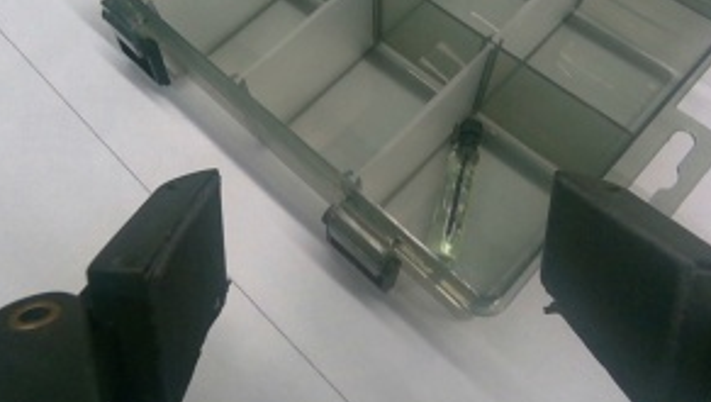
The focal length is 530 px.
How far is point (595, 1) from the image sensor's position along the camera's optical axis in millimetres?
213

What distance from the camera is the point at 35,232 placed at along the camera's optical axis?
18.8 centimetres

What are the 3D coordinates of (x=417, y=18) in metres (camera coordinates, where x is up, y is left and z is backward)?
(0.062, -0.021, -0.179)

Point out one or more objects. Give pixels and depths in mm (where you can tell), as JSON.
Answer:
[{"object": "box", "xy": [315, 45], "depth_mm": 176}, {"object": "small glass vial", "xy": [458, 186]}]

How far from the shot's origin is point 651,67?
0.662 ft

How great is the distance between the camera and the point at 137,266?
67 millimetres

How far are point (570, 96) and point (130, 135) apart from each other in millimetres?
157

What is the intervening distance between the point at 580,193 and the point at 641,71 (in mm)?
139

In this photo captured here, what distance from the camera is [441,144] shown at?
0.191 metres

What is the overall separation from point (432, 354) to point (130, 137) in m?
0.137

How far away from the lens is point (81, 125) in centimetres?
20.3

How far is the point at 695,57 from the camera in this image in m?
0.202

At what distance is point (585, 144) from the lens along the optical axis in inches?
6.48

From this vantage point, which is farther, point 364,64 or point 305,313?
point 364,64

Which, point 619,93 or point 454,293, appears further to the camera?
point 619,93

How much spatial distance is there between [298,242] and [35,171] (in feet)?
0.350

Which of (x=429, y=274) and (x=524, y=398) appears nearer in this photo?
(x=429, y=274)

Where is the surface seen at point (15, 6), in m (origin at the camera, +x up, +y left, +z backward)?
(0.087, 0.152, -0.227)
